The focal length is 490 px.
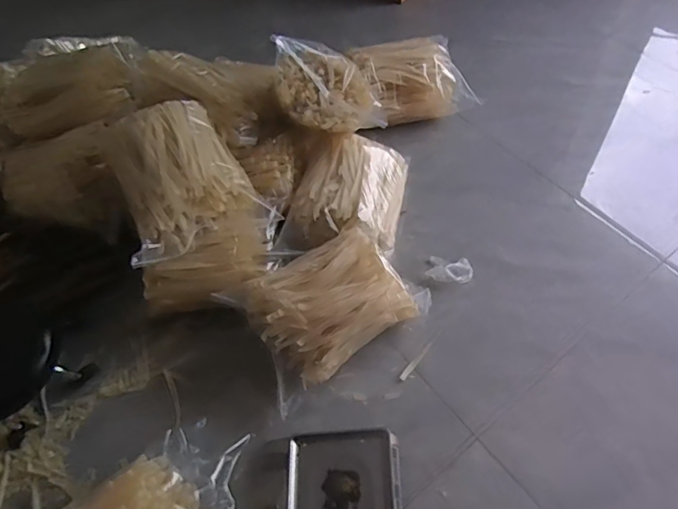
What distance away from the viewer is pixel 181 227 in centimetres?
134.8

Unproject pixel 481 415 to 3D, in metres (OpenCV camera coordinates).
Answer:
(0.378, 0.426, 1.265)

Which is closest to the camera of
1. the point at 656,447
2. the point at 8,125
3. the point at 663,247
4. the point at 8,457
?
the point at 656,447

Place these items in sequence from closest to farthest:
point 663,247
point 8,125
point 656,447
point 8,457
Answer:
point 656,447 → point 8,457 → point 8,125 → point 663,247

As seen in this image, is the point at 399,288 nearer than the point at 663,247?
Yes

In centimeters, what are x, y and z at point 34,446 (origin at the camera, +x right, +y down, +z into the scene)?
(-81.1, 51.3, 137.8)

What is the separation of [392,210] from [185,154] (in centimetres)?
62.1

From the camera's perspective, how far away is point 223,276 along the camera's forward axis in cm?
145.2

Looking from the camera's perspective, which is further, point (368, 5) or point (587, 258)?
point (368, 5)

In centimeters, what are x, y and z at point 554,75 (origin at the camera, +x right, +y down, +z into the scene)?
(90.5, -75.2, 198.7)

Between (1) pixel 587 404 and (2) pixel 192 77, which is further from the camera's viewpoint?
(2) pixel 192 77

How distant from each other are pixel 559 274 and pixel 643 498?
0.609 m

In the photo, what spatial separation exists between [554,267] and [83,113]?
151.4 centimetres

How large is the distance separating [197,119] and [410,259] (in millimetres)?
762

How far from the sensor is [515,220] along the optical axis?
149.7cm

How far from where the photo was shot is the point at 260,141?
5.325ft

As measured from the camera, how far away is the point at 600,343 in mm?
1288

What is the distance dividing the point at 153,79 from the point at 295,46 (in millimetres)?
474

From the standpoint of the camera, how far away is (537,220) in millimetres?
1483

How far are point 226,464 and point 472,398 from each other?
65.4 centimetres

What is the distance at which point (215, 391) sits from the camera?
144.4 centimetres

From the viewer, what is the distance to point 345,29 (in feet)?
7.844

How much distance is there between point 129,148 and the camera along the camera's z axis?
4.484 ft
